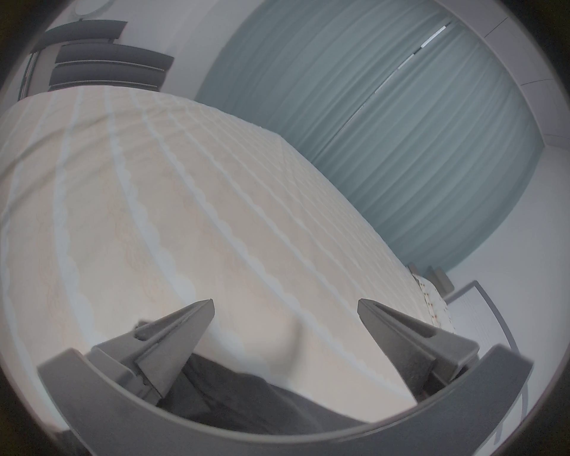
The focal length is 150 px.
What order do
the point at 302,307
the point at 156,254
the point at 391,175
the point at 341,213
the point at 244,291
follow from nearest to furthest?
the point at 156,254, the point at 244,291, the point at 302,307, the point at 341,213, the point at 391,175

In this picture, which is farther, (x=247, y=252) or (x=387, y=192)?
(x=387, y=192)

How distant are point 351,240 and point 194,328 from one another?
1.468 ft

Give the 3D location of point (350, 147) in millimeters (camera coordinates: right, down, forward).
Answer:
(534, -646, 1081)

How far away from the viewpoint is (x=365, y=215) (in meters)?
1.220

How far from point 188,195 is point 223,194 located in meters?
0.054

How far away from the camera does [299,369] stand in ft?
0.359

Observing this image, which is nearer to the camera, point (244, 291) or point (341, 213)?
point (244, 291)

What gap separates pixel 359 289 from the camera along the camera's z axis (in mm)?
274

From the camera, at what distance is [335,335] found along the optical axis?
16.1 centimetres

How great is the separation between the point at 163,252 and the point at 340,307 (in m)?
0.229

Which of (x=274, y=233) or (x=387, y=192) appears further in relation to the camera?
(x=387, y=192)

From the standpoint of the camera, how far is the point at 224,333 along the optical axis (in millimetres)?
99

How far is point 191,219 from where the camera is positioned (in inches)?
5.86

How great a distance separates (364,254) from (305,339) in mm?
374

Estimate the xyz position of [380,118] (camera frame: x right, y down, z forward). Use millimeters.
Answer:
(750, -853, 907)

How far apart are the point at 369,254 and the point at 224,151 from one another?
51.8 centimetres

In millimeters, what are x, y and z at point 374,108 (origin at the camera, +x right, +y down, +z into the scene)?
(707, -934, 893)

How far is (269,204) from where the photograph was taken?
10.64 inches

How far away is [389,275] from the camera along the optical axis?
19.43 inches

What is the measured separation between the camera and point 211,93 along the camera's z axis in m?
1.336

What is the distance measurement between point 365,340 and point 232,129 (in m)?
0.629

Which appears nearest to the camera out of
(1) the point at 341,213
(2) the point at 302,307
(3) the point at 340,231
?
(2) the point at 302,307
